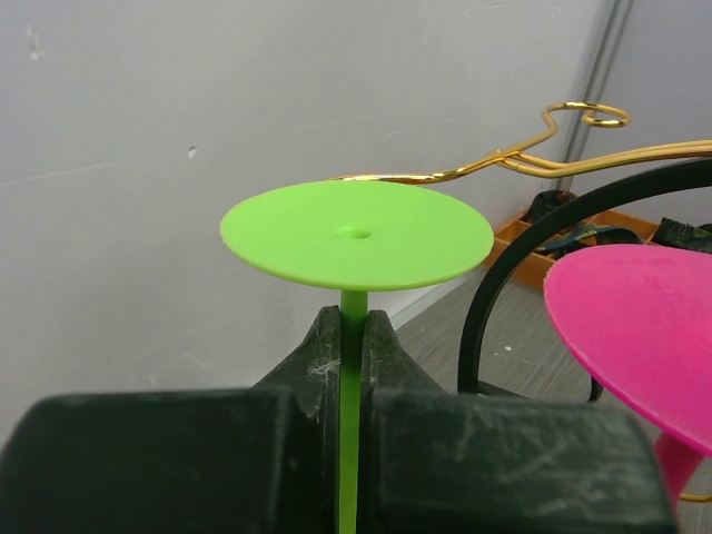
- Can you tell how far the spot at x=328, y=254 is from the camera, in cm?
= 10.6
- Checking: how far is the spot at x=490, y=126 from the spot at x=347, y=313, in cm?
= 47.9
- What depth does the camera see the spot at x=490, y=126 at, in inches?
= 21.0
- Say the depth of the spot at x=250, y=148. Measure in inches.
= 11.6
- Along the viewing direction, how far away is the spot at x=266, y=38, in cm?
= 27.1
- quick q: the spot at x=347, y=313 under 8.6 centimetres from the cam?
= No.
